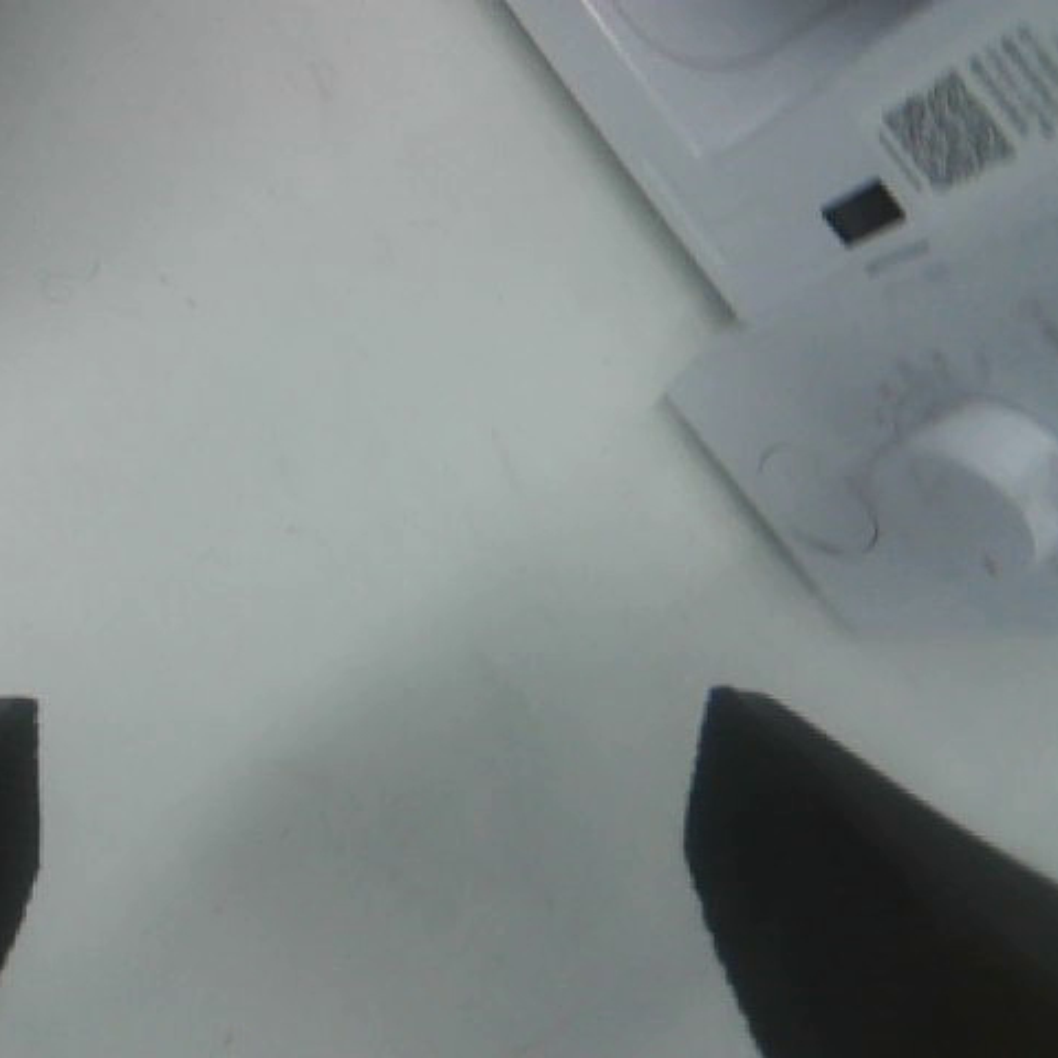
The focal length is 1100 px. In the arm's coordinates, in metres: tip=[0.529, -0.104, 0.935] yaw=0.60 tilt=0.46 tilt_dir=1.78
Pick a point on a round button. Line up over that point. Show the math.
Round button: at (973, 490)
Going straight down, the gripper lands at: (223, 641)
Offset right in the picture ≈ 0.147 m
Offset up in the picture ≈ 0.038 m
Picture right, in the arm's axes = (cos(yaw), sin(yaw)) = (cos(0.60), sin(0.60)) = (0.825, 0.565)
Picture up, in the arm's axes = (-sin(yaw), cos(yaw)) = (-0.565, 0.825)
Move = offset right × picture right + offset up × picture up = 0.147 × (0.825, 0.565) + 0.038 × (-0.565, 0.825) = (0.100, 0.114) m
Goal = tip + move = (0.529, -0.104) + (0.100, 0.114) = (0.629, 0.010) m
Distance to move = √(0.100² + 0.114²) = 0.152 m
Lined up before moving (within 0.02 m)? 0.152 ≥ 0.02, so no
